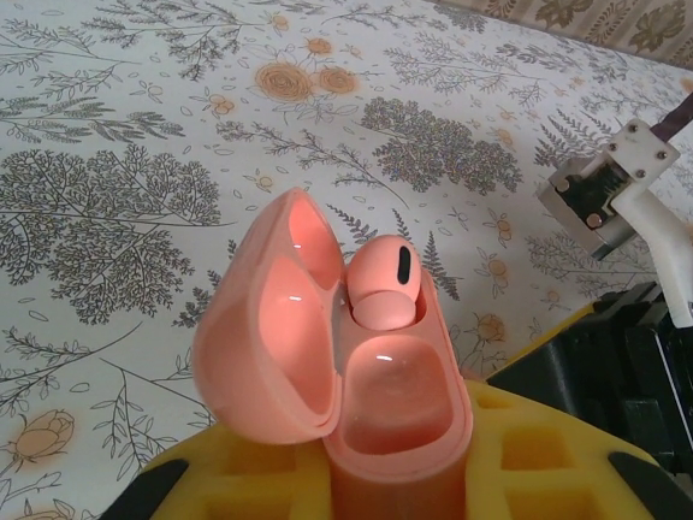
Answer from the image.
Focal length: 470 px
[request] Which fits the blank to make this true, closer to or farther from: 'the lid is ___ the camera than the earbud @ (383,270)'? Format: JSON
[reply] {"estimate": "closer to"}
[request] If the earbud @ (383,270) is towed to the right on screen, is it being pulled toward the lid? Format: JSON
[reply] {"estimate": "no"}
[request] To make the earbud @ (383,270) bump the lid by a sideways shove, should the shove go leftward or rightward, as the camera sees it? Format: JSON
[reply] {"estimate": "leftward"}
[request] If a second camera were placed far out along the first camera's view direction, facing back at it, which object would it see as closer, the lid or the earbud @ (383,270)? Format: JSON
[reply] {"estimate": "the earbud"}
